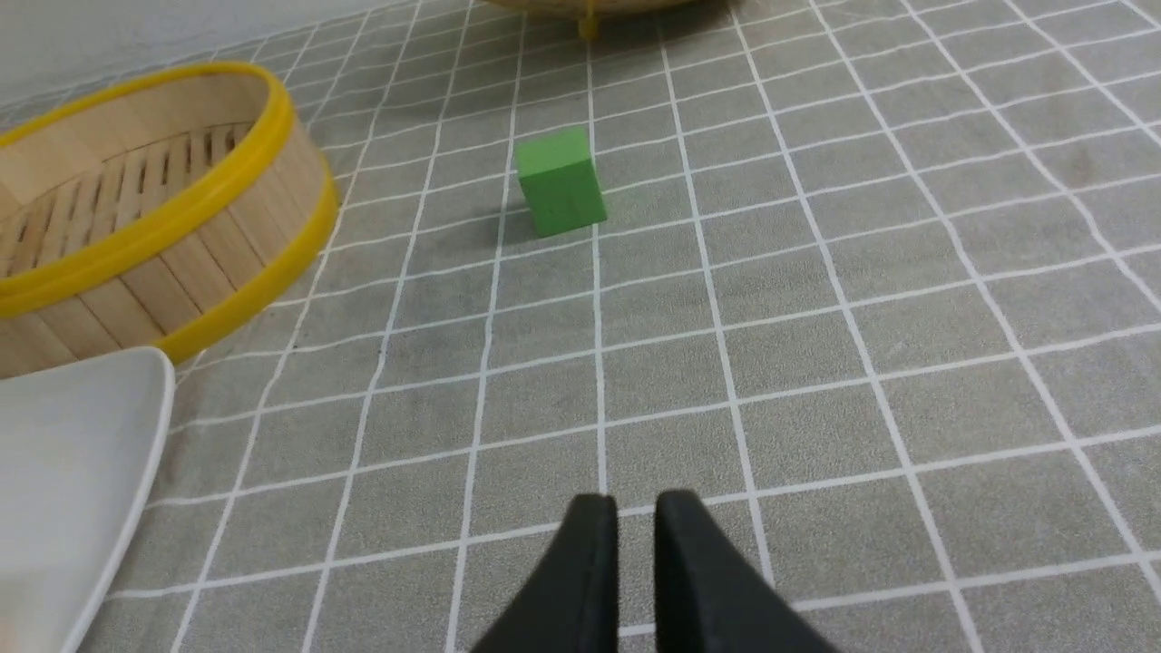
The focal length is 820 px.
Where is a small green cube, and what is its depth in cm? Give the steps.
Position in the image: (554, 160)
Edges: (547, 136), (572, 229)
Size in pixels = sqrt((572 - 547)^2 + (229 - 136)^2) = 96 px
Physical size ≈ 4.6 cm
Distance = focal length * physical size / size in pixels = 820 * 4.6 / 96 = 39.3 cm
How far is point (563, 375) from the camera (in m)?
0.32
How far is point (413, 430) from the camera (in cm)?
31.8
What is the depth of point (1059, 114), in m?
0.37
